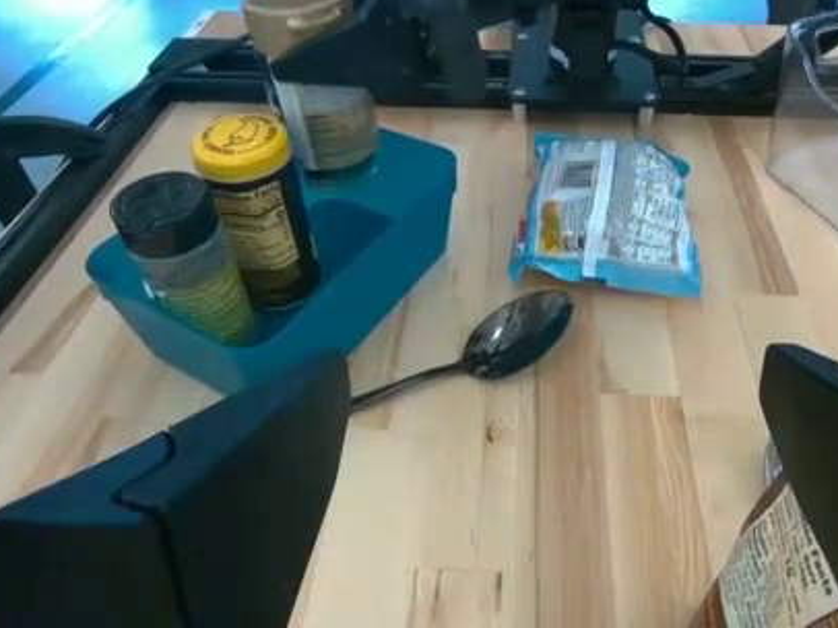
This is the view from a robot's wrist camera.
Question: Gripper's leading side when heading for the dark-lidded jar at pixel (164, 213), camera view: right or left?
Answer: left

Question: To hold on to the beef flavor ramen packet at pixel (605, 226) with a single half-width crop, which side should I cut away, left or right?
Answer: left

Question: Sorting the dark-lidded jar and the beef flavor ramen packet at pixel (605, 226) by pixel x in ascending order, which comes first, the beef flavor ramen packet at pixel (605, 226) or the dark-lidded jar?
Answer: the dark-lidded jar

